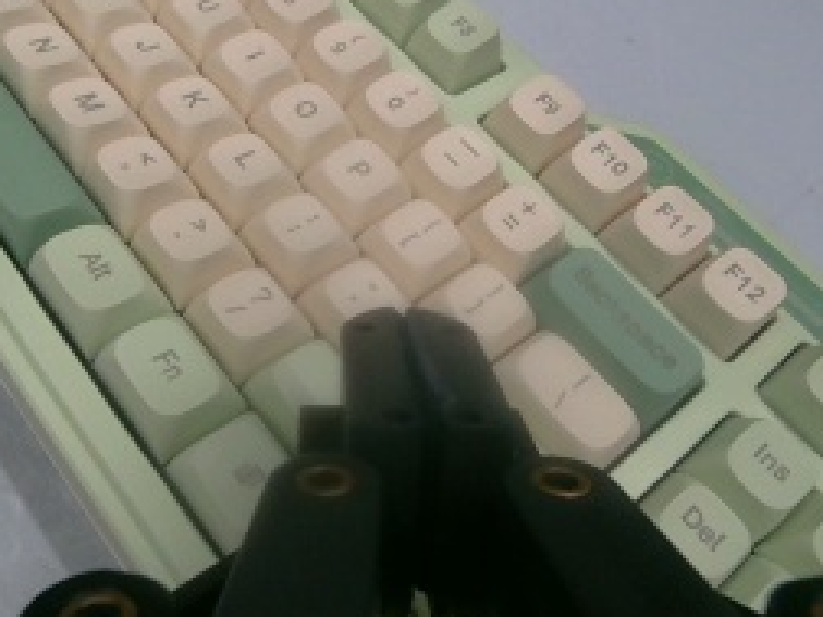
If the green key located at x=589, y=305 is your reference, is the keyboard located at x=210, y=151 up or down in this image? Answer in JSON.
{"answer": "up"}
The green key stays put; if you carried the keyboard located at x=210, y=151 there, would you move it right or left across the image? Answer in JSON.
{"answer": "right"}
